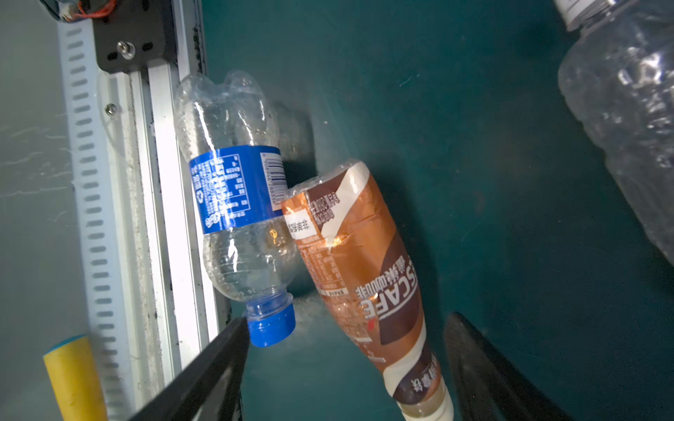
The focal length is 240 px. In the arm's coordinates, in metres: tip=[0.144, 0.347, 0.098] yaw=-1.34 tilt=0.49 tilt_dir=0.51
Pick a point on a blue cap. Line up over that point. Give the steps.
Blue cap: pixel (270, 329)
Spot straight below the gripper: (343, 297)
Gap right in the picture ≈ -0.045 m
Gap up in the picture ≈ -0.023 m
Picture right, in the arm's axes = (cos(yaw), sin(yaw)) = (cos(-1.34), sin(-1.34)) = (0.229, -0.973)
Picture up, in the arm's axes = (-sin(yaw), cos(yaw)) = (0.973, 0.229)
Move = gap right · picture right + gap up · picture up = -0.045 · (0.229, -0.973) + (-0.023) · (0.973, 0.229) = (-0.033, 0.039) m
Goal = tip + move = (0.144, 0.347) + (-0.033, 0.039) = (0.111, 0.386) m
Distance to move = √((-0.033)² + 0.039²) = 0.051 m
Lined up before the move (within 0.02 m)? 0.051 ≥ 0.02, so no
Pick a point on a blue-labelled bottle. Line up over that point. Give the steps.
Blue-labelled bottle: pixel (225, 117)
Spot straight below the gripper: (343, 297)
Gap right in the picture ≈ -0.069 m
Gap up in the picture ≈ 0.091 m
Picture right, in the arm's axes = (cos(yaw), sin(yaw)) = (cos(-1.34), sin(-1.34)) = (0.229, -0.973)
Picture up, in the arm's axes = (-sin(yaw), cos(yaw)) = (0.973, 0.229)
Move = gap right · picture right + gap up · picture up = -0.069 · (0.229, -0.973) + 0.091 · (0.973, 0.229) = (0.073, 0.088) m
Goal = tip + move = (0.144, 0.347) + (0.073, 0.088) = (0.217, 0.435) m
Distance to move = √(0.073² + 0.088²) = 0.114 m
Lined up before the move (within 0.02 m)? 0.114 ≥ 0.02, so no
